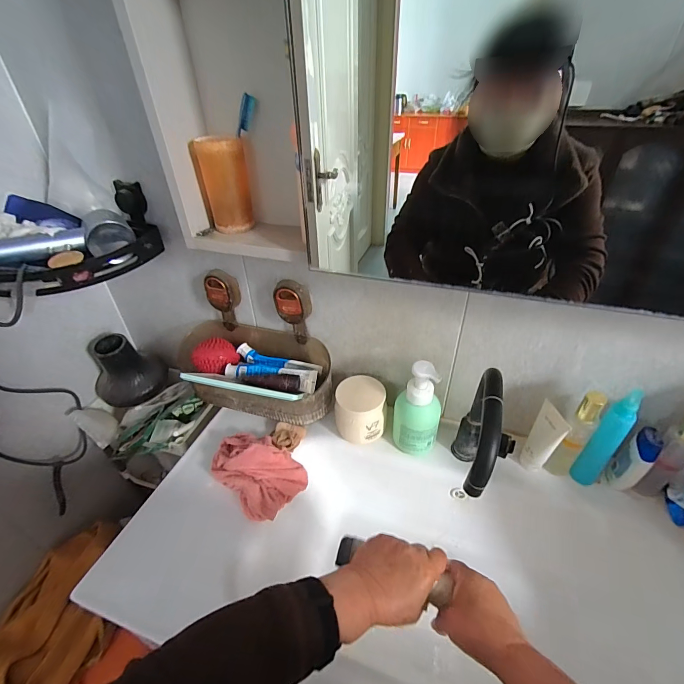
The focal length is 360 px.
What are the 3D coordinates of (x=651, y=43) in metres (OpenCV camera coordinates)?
(1.211, -1.169, 1.407)

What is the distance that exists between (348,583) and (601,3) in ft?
7.021

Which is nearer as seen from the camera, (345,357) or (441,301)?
(441,301)

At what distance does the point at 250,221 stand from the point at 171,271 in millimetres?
282

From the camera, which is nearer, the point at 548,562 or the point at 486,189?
the point at 548,562

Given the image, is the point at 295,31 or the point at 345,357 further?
the point at 295,31

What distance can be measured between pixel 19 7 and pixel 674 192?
201.9 cm

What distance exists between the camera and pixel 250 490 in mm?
585

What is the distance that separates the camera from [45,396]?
74.3 cm

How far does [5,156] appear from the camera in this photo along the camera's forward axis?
0.609 meters

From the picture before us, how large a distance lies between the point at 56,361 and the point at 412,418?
73.6 cm

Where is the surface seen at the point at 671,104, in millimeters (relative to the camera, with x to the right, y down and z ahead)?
(1306, -943, 1424)

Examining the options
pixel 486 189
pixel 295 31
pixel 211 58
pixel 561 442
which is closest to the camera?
pixel 211 58

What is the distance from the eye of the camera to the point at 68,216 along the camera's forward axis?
66.2 centimetres

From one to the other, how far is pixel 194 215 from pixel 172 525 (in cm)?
51.1

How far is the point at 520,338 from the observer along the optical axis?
57.6 cm

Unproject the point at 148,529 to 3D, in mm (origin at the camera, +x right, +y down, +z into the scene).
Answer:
(-317, 307, 589)

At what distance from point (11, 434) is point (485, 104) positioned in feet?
3.673

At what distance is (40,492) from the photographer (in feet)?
2.489

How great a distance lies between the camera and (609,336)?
0.531 metres

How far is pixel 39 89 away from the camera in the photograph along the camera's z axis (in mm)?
571

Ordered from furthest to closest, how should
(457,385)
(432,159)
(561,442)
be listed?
(432,159) → (457,385) → (561,442)

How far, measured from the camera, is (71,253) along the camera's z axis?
586mm
